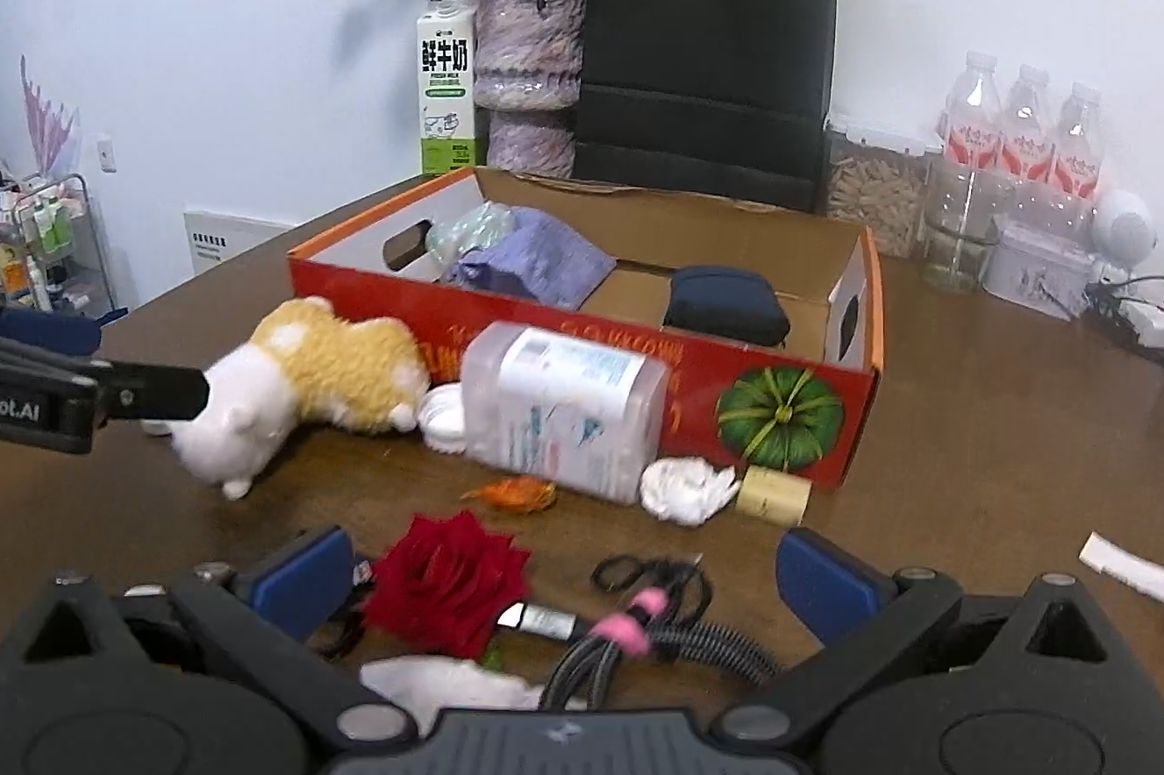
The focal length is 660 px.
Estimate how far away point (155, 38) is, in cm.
105.2
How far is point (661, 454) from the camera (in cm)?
32.4
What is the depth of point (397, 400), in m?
0.313
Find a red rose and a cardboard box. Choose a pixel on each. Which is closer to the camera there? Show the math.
Red rose: pixel (446, 585), depth: about 21.4 cm
Cardboard box: pixel (660, 228), depth: about 50.6 cm
Comparison: 21.4 < 50.6
Closer to the camera: red rose
